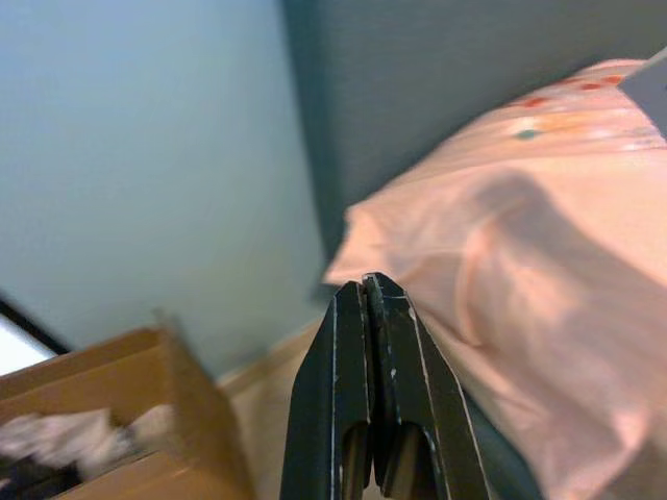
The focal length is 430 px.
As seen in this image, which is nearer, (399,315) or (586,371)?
(399,315)

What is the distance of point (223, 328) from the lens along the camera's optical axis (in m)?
0.782

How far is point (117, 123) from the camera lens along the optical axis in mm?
452

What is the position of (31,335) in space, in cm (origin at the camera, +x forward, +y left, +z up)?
(57.3, 40.7, -11.5)

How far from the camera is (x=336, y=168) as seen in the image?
551 mm

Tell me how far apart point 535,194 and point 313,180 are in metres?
0.315

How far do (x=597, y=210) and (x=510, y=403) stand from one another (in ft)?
0.745

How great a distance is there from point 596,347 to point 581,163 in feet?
0.679

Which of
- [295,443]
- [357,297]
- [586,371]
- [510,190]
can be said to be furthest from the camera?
[510,190]

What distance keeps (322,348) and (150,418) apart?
0.786 metres

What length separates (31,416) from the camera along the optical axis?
634 mm

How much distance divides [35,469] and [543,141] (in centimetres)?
84.5

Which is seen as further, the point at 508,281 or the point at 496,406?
the point at 496,406

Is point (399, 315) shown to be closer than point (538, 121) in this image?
Yes

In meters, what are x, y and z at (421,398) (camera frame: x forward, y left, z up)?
(0.069, -0.014, -0.024)

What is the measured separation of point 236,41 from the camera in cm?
46.3

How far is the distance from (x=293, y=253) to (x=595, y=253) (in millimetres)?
489

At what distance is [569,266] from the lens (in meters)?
0.400

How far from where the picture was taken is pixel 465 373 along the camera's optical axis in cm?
54.3

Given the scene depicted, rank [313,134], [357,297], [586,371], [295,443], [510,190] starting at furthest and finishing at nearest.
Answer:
[313,134] > [510,190] > [586,371] > [357,297] > [295,443]

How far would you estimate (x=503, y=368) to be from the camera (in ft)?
1.536

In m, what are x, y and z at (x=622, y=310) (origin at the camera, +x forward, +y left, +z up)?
(0.375, -0.252, -0.054)

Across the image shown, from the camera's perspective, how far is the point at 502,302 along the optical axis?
0.427m
